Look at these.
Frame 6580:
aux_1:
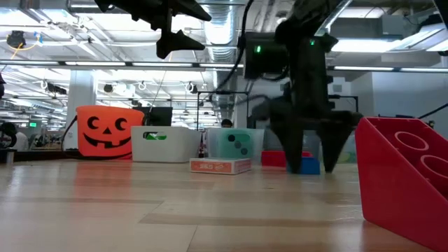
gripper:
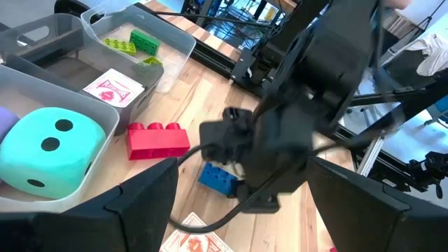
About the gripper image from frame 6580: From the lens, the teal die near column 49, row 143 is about 23.6 centimeters away.
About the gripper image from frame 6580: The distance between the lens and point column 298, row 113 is 22.0 centimeters.
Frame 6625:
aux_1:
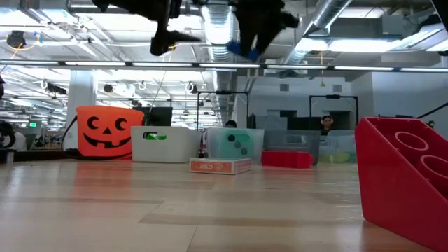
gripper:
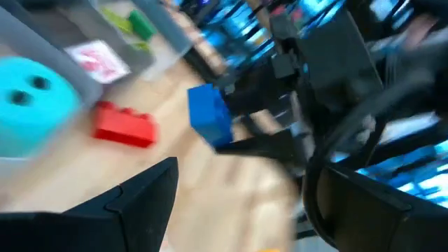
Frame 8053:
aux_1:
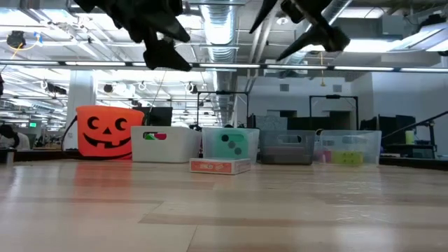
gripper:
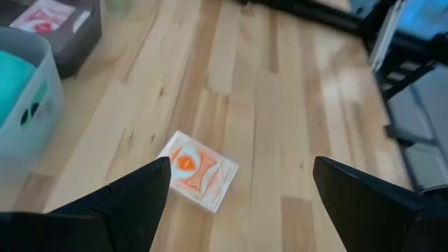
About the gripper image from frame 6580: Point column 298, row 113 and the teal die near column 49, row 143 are 25.9 centimeters apart.
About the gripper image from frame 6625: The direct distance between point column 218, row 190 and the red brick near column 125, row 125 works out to 23.8 centimeters.
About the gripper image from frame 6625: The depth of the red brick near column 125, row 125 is 35.2 centimeters.
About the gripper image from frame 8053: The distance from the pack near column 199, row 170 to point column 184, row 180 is 2.2 centimeters.
